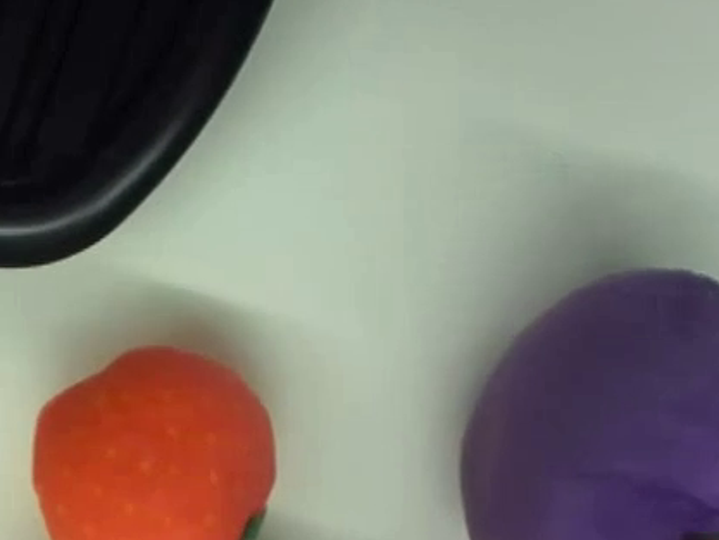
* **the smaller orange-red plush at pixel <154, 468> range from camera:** 26.3 centimeters.
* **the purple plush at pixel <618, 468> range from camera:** 23.4 centimeters.
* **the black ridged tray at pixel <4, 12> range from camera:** 28.5 centimeters.
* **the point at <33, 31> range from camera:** 28.7 centimeters.
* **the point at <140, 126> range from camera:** 27.4 centimeters.
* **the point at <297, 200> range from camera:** 30.5 centimeters.
